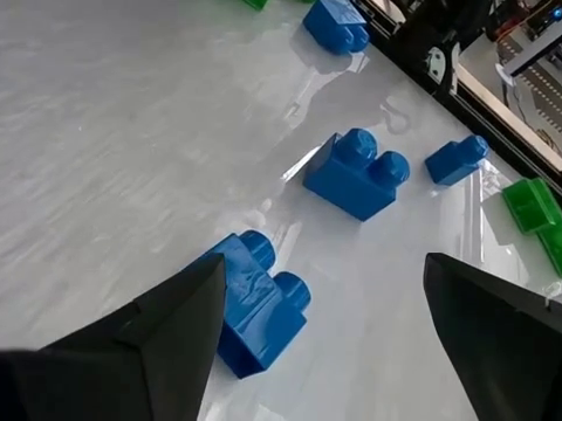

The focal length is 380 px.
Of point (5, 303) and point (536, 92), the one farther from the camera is point (536, 92).
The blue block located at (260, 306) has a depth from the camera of 7.8 in.
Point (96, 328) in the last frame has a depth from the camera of 2.5 in.
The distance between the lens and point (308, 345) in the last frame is 9.3 in.
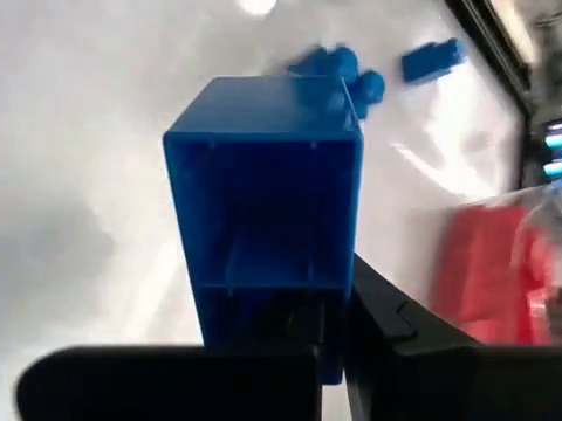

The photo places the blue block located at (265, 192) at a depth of 4.3 in.
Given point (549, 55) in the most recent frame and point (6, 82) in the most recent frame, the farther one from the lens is point (549, 55) in the most recent frame.
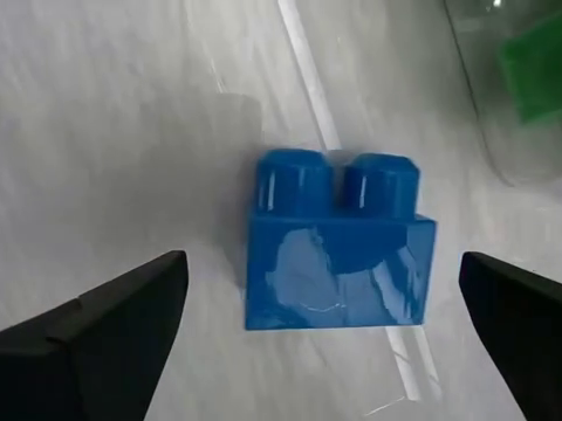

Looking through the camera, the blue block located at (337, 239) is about 5.2 in away.
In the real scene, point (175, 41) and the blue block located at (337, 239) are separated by 3.7 in, point to point.
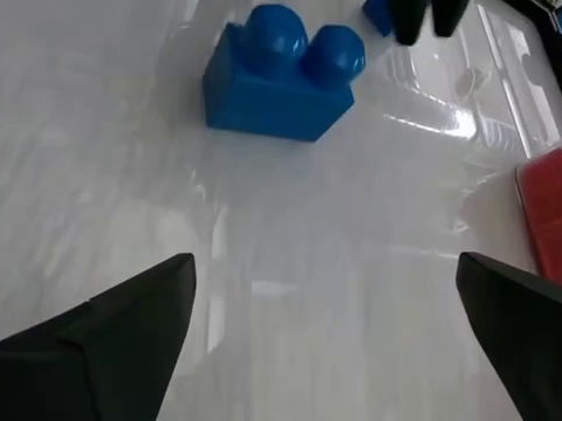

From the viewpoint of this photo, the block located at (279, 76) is 6.3 in away.
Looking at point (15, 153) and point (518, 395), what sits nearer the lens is point (518, 395).
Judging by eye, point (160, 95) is 7.1 in from the camera.
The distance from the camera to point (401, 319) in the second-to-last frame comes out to 5.7 in.
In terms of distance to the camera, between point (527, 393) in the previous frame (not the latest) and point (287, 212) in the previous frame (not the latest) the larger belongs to point (287, 212) in the previous frame (not the latest).
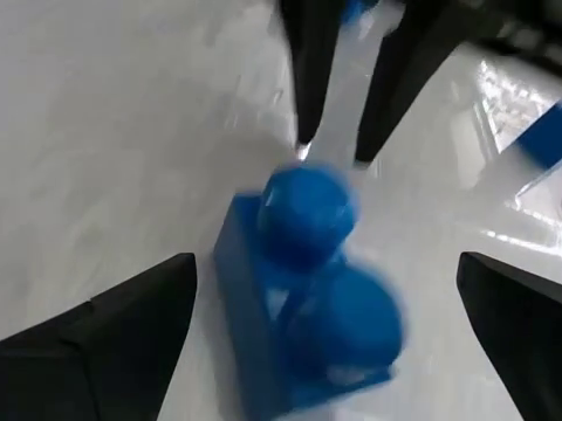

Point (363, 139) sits 6.8 in from the camera.
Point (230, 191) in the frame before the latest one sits 7.0 in from the camera.
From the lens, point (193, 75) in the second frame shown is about 9.9 in away.
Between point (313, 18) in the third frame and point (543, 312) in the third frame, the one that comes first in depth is point (543, 312) in the third frame.
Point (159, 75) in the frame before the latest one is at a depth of 7.2 in.
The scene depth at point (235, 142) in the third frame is 6.0 in.
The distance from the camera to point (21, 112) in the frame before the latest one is 5.8 in.
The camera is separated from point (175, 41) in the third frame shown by 5.6 in.
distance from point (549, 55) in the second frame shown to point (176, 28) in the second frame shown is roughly 160.3 in
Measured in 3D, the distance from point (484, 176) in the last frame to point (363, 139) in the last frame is 4.2 in.
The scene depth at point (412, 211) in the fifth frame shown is 7.6 in.
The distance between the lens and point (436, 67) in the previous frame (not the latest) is 12.5 in.
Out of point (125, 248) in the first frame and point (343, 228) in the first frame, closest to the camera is point (125, 248) in the first frame.
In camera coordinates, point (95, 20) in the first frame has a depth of 10.9 in.
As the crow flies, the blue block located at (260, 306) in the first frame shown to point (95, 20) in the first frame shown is 9.4 in.
